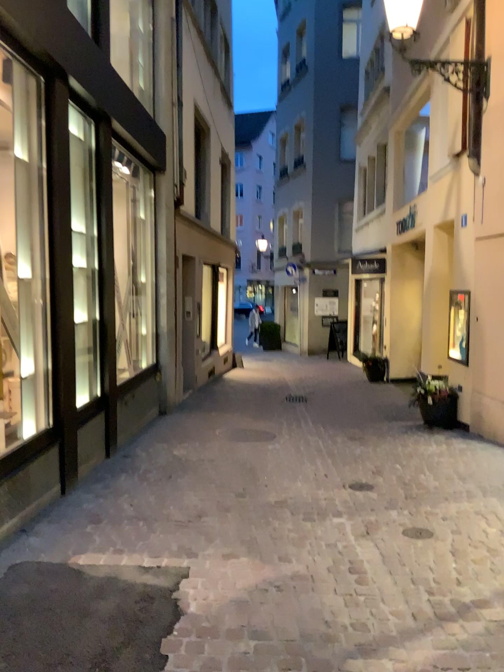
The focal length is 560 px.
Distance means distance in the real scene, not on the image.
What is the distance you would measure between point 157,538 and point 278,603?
981mm

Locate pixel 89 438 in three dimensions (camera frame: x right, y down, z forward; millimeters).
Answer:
(-1396, 948, 4805)

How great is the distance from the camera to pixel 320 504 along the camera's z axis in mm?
3963

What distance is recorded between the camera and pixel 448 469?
4527mm

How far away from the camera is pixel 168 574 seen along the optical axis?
9.34 feet

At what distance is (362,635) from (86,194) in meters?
3.87

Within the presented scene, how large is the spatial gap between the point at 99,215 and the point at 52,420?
6.38 feet

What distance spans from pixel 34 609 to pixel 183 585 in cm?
69

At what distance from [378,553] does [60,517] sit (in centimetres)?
199

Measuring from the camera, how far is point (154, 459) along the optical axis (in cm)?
493

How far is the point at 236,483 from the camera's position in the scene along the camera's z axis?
14.3 ft

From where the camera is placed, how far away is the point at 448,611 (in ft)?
8.40

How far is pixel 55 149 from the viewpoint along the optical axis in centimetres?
389

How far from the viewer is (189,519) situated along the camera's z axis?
3.60m

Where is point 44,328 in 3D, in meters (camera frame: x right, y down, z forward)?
(-1.46, 0.00, 3.93)

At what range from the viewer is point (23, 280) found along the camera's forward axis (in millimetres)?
3875

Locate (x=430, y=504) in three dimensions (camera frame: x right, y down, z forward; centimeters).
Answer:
(128, 125, 397)
